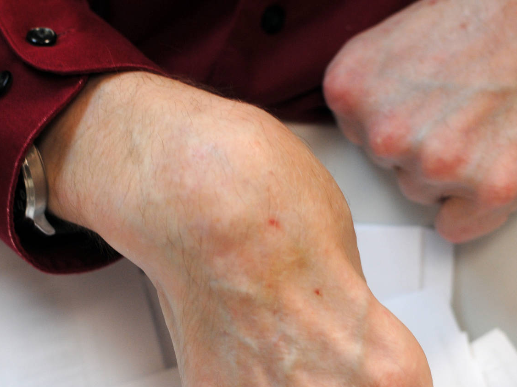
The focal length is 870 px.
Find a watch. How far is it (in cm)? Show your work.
Pixel: (36, 191)
Endpoints: (30, 144), (41, 233)
Size in the image = sqrt((41 - 30)^2 + (233 - 144)^2) = 90 px
Actual size: about 3.6 cm
Distance = focal length * actual size / size in the image = 870 * 3.6 / 90 = 34.8 cm
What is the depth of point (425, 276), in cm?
42.8
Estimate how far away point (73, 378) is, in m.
0.41
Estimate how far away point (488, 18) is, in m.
0.39
